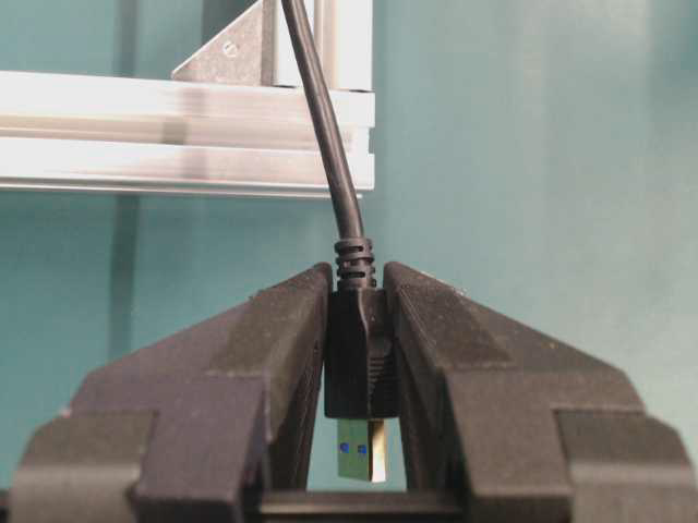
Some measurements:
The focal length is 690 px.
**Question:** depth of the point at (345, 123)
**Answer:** That's 8.0 in.

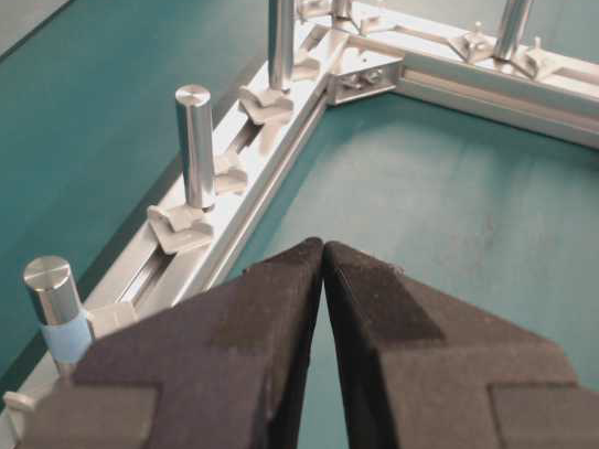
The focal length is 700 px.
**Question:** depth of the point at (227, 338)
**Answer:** That's 3.2 in.

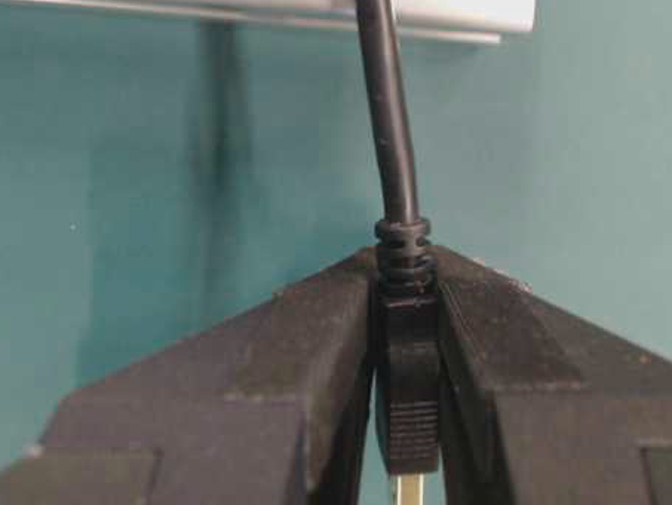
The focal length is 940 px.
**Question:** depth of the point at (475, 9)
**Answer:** That's 5.6 in.

